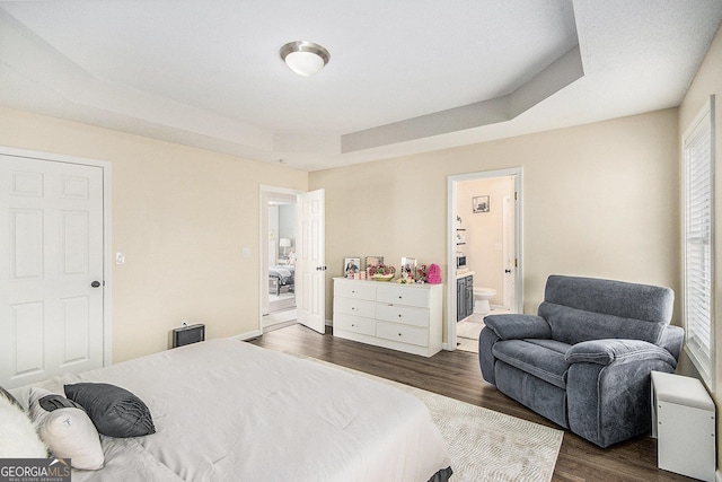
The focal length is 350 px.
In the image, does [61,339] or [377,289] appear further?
[377,289]

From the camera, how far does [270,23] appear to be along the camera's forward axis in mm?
2152

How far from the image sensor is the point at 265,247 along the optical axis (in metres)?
5.79

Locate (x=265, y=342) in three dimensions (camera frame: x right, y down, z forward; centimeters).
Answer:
(-126, 135, 459)

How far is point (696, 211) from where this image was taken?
253 cm

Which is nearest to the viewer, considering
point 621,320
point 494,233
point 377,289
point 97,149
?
point 621,320

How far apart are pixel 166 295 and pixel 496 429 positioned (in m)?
3.56

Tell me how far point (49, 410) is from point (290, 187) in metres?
4.31

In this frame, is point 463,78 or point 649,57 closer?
point 649,57

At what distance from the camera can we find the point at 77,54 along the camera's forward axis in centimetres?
251

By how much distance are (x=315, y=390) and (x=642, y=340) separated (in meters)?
2.47

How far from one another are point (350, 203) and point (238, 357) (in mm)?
3297

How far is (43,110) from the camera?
9.57ft

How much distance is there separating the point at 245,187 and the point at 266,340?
6.85 ft

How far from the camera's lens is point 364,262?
5109 millimetres

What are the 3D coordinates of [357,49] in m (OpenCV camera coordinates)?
(-0.03, -1.36, 2.45)

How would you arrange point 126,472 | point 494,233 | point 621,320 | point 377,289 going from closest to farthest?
point 126,472 < point 621,320 < point 377,289 < point 494,233

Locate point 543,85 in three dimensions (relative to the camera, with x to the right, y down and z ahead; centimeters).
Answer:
(147, -125, 278)

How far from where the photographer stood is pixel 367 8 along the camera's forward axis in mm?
2012

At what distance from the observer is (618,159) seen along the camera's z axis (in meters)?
3.21

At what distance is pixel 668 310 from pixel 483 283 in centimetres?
393

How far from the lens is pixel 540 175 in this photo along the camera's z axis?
363cm
